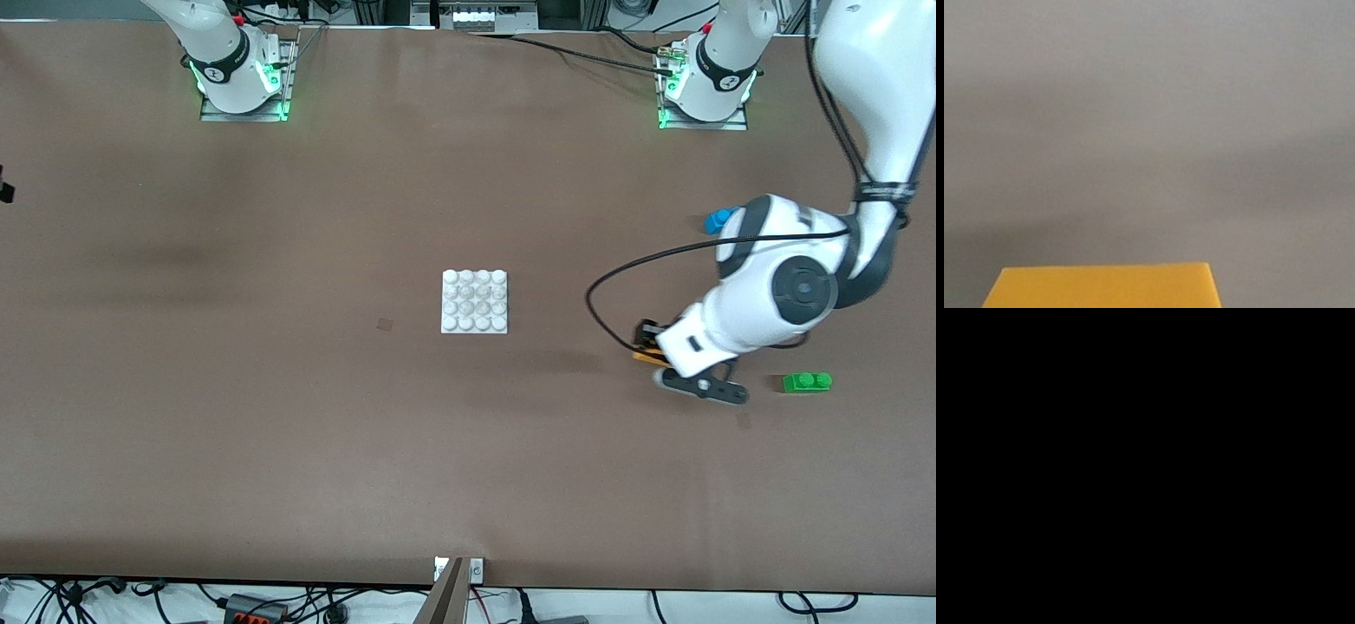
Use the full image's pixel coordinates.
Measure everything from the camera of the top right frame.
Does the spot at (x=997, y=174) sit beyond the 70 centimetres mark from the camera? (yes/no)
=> No.
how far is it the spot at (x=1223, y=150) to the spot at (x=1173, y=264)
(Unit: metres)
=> 0.142 metres.
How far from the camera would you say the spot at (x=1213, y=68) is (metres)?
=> 0.302 metres.
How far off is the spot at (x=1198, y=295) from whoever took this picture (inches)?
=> 6.2 inches.
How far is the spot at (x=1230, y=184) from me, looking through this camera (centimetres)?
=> 31.7 centimetres.
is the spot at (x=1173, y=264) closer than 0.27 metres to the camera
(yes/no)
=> Yes.
